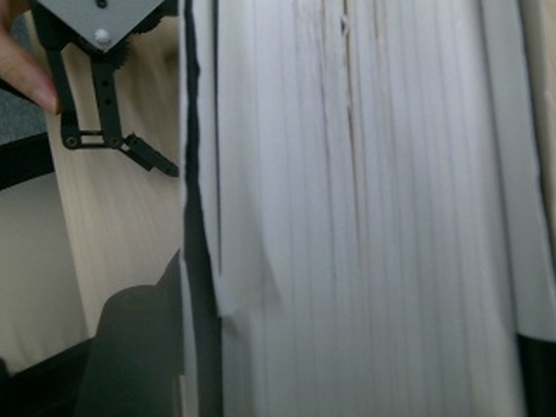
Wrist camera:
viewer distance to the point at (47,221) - 37.1 cm
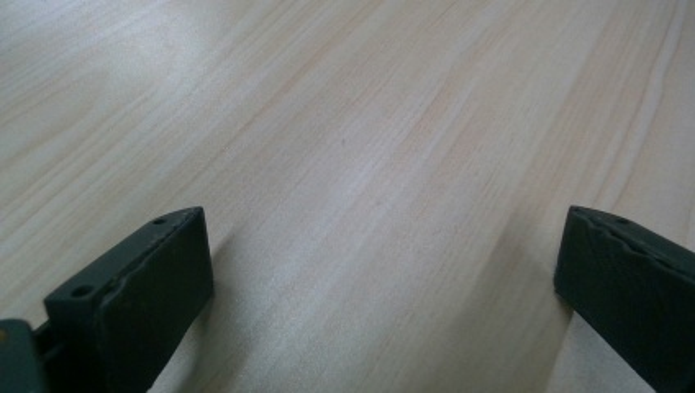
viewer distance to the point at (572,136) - 12.0 cm
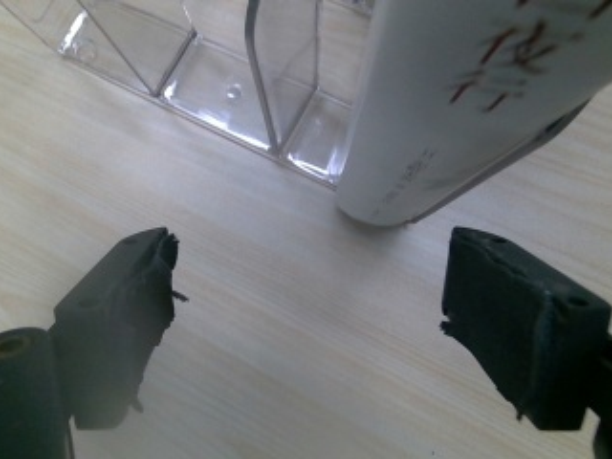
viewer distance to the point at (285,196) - 22.9 cm
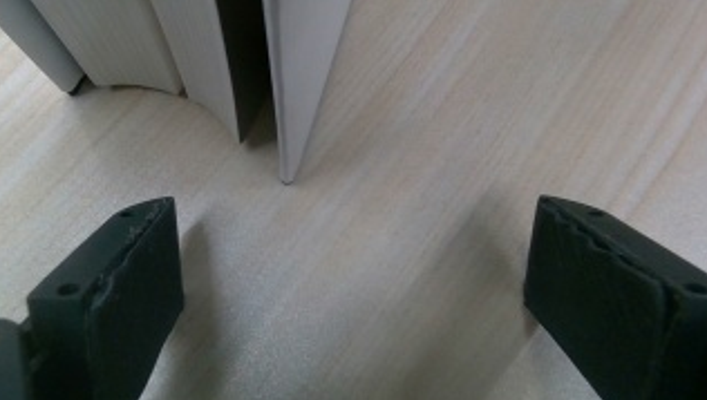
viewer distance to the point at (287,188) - 11.2 cm
